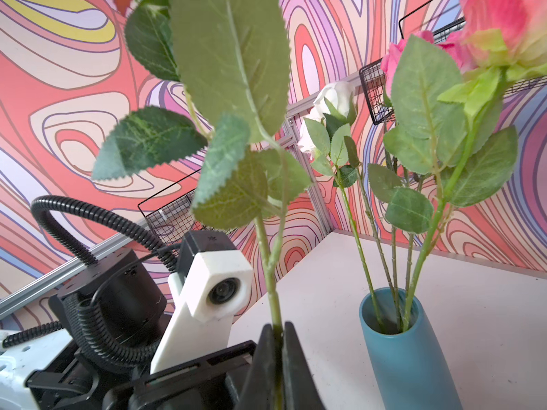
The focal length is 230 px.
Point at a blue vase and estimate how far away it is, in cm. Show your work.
Location: (410, 366)
Edge pixels: (372, 365), (438, 343)
Apparent size = √((438 - 372)² + (365 - 343)²) = 70 px
Actual size ≈ 7.8 cm
Distance = focal length × actual size / apparent size = 230 × 7.8 / 70 = 25.6 cm
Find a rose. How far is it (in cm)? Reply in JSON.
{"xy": [337, 91], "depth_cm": 30.1}
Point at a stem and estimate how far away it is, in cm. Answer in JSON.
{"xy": [337, 175], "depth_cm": 33.2}
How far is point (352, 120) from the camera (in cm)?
30.4
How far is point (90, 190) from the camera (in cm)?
56.0
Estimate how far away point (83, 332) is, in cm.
14.5
